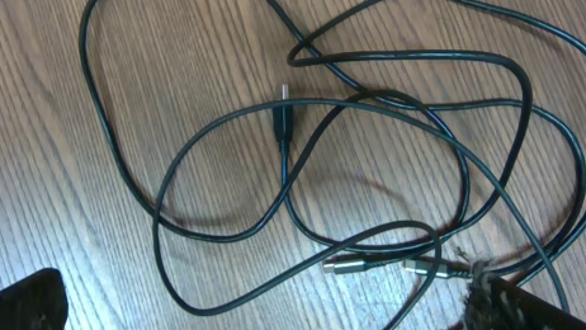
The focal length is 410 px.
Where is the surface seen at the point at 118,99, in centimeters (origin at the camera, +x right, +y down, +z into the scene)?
(-13.3, -5.0, 30.3)

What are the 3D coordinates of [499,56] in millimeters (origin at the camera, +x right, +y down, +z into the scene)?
(149, -79, 302)

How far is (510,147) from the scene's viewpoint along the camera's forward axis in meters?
0.306

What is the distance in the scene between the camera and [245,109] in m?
0.290

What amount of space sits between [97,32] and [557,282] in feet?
1.234

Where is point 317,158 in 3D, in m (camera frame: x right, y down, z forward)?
(0.018, -0.005, 0.304)

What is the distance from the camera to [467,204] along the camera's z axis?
0.303 metres

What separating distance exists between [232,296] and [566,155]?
262mm

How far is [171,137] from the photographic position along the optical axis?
0.303 m

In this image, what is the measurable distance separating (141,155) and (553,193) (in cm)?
30.2

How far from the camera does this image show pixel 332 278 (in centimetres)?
30.3

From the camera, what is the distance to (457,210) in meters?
0.305

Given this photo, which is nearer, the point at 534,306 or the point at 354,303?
the point at 534,306

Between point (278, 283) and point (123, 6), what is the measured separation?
23.9cm

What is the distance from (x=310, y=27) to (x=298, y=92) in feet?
0.163

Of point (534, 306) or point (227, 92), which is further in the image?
point (227, 92)

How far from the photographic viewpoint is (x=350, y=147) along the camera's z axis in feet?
0.999

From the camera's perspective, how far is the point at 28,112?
302mm

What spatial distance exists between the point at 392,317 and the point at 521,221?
0.362 feet

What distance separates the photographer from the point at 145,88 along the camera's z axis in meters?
0.303
